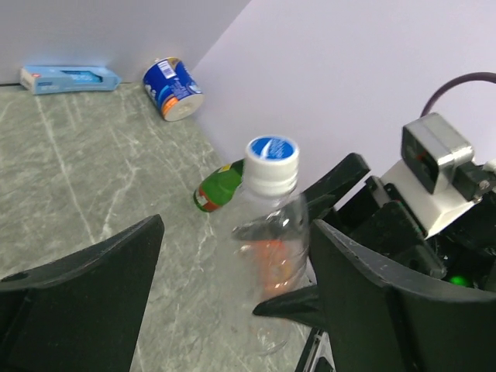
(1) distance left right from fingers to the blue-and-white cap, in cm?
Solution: 1.8 to the right
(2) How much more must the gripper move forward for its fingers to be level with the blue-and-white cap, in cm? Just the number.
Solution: 3.5
